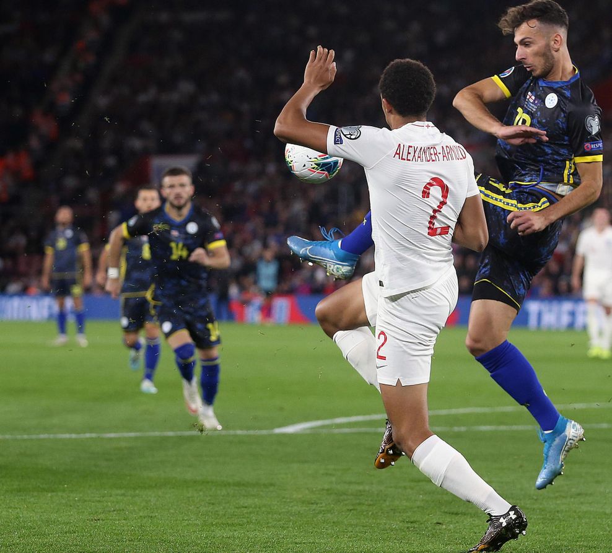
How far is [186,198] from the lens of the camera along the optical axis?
60.4 feet

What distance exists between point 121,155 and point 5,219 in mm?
6279

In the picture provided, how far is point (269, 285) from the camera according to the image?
49.9 meters

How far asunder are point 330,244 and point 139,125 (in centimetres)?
5208

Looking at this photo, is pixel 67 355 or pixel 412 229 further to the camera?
pixel 67 355

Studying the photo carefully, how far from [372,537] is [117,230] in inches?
436

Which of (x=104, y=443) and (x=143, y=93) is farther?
(x=143, y=93)

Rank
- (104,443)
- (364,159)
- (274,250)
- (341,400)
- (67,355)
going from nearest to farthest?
(364,159) → (104,443) → (341,400) → (67,355) → (274,250)

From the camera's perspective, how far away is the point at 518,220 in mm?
10250

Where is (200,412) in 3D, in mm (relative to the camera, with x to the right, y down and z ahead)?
(-918, 1180, 17812)

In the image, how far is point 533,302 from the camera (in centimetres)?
4897

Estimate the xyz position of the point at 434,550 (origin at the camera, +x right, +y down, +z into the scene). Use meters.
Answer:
(0.59, 1.25, 9.34)

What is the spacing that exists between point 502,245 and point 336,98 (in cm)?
4983

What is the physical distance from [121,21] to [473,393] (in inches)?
1853

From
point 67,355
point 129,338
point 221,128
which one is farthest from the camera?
point 221,128

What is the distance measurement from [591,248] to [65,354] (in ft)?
28.6

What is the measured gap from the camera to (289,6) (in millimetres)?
69187

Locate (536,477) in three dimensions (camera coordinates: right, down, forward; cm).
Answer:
(151, 131, 1336)

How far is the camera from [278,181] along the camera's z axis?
57.0 meters

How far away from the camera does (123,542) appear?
945 centimetres

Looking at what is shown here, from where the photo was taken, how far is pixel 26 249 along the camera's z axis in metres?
56.3

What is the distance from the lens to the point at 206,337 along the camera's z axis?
18266 mm

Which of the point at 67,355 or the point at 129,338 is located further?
the point at 67,355
